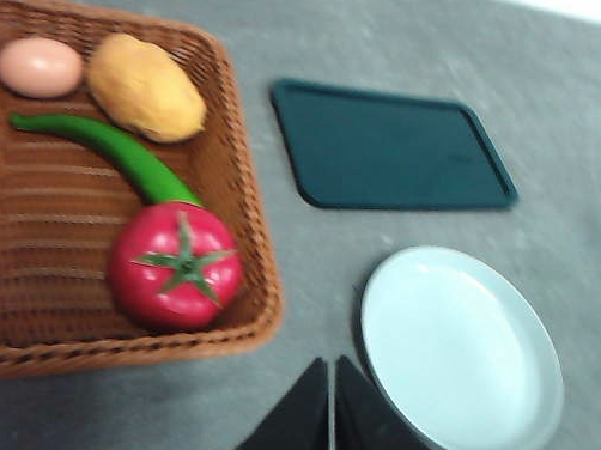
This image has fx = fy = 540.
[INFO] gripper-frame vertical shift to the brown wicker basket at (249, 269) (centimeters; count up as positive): -7.3
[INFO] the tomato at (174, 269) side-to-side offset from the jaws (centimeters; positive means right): -9.2
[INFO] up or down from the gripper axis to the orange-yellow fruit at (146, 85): up
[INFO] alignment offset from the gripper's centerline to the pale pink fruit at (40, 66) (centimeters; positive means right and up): -21.3, 5.2
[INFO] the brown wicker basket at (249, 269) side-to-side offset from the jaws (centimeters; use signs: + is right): -5.6
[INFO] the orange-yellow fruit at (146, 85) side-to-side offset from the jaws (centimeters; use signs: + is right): -13.6
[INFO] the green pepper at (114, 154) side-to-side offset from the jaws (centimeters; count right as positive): -15.8
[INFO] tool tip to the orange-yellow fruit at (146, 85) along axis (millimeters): 308
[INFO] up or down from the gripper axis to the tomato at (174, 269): down
